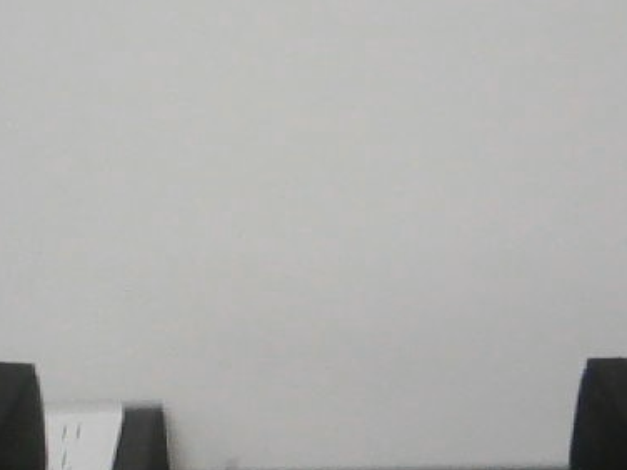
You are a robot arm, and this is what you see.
**Question:** What distance separates point <255, 234> from point <77, 184>, in cm? Answer in JSON.
**Answer:** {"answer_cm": 16.5}

**Question:** Looking at this photo, what's the depth of point <130, 42>, in cm? Answer in JSON.
**Answer:** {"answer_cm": 70.4}

**Question:** distance point <299, 190> and point <541, 369>
(in cm) Answer in JSON.
**Answer:** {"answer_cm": 26.9}

**Question:** Quick one: depth of point <299, 190>, in cm? Answer in JSON.
**Answer:** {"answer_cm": 72.3}

**Question:** If I'm looking through this camera, how far away is point <541, 369>, in cm? Answer in JSON.
**Answer:** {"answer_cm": 74.4}

